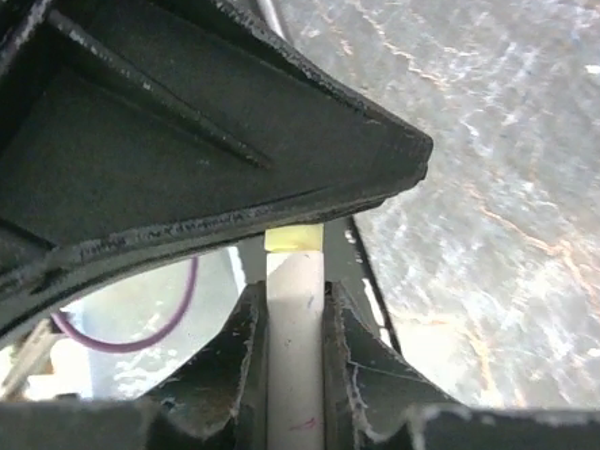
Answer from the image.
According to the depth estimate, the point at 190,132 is 116 mm from the camera.
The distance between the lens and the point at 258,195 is 120 mm.
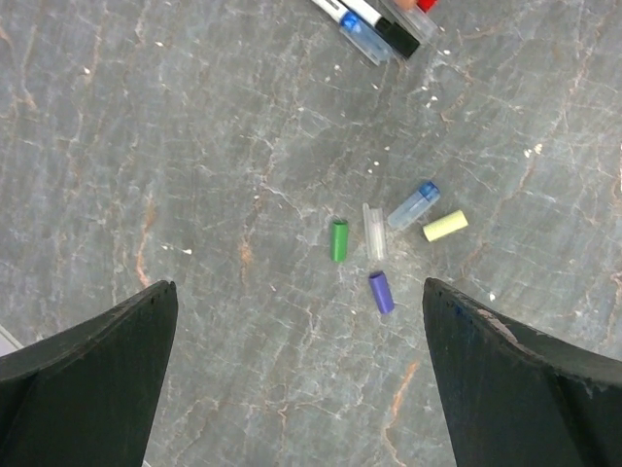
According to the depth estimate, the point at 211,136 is 352 mm from the camera.
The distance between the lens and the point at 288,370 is 375 mm.
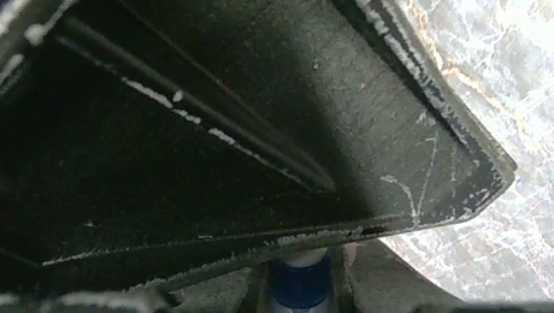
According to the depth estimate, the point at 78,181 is 71 mm from the camera.
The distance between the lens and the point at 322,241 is 94 mm.
